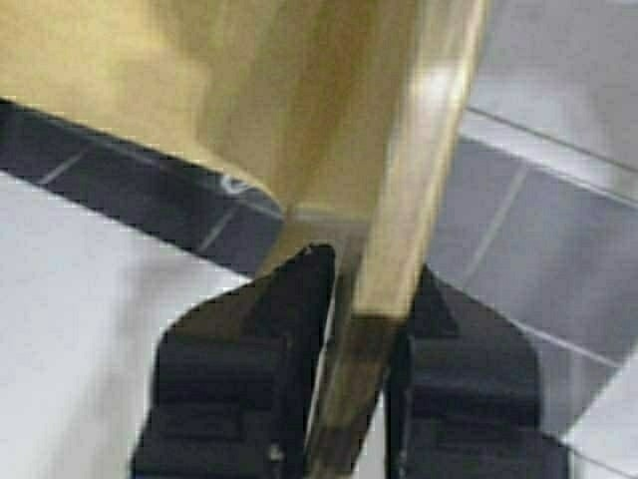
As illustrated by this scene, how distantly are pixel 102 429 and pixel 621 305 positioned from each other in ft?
2.34

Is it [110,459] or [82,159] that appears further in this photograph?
[82,159]

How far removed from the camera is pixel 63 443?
67.0 cm

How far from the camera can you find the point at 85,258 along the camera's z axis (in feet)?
2.82

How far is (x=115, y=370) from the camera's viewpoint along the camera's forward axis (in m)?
0.75

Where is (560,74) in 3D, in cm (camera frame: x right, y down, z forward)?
(26.1, -18.4, 79.0)

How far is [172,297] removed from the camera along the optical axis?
0.86 metres

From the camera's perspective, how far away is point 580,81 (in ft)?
2.58

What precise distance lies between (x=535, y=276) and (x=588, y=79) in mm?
311

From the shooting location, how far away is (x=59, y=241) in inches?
34.19

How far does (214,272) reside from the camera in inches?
35.91

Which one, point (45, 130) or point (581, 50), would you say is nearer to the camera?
point (581, 50)

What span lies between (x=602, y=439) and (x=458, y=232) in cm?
45.6

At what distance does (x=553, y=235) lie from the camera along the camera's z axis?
0.91 meters

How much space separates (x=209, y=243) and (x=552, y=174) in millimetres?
498

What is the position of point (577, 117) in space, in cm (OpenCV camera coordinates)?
(28.9, -13.5, 81.1)

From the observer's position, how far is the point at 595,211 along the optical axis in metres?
0.88

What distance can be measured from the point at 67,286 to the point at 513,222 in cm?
60.9

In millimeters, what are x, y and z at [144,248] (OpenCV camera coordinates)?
(-286, 35, 903)

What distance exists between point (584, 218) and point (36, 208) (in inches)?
29.98
